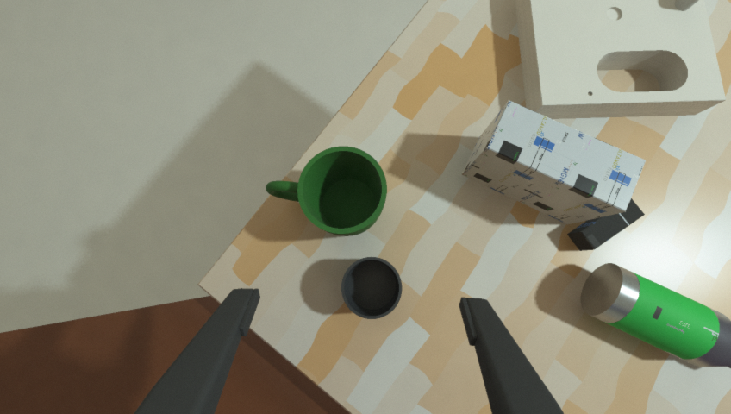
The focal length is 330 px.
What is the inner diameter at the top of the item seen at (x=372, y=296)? ~2.0 inches
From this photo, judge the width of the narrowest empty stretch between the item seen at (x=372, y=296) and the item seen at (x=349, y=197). ~0.9 inches
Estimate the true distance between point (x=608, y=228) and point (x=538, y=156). ~4.8 inches
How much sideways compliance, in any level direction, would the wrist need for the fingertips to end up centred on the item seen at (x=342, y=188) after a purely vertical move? ~3.1 inches
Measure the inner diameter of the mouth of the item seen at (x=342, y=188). ~2.7 inches
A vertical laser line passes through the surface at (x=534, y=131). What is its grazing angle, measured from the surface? ~90°
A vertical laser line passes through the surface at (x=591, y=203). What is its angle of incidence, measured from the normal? ~90°
